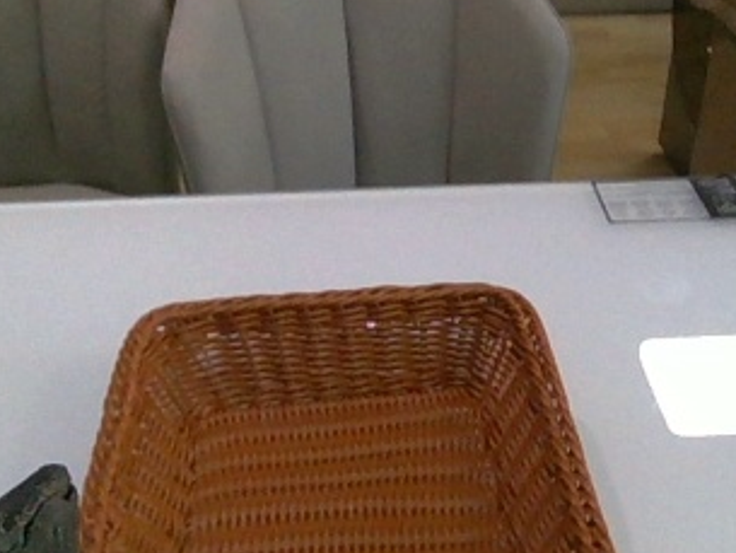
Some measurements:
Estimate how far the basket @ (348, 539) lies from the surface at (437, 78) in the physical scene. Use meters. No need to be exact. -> Looks like 0.72m.
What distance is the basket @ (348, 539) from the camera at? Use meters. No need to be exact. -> Looks like 0.51m.
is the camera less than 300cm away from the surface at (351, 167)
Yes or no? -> Yes.
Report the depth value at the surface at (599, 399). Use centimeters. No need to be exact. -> Maybe 61cm.
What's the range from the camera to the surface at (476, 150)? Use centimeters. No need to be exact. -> That's 113cm.
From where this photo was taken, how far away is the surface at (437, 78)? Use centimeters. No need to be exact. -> Roughly 112cm.
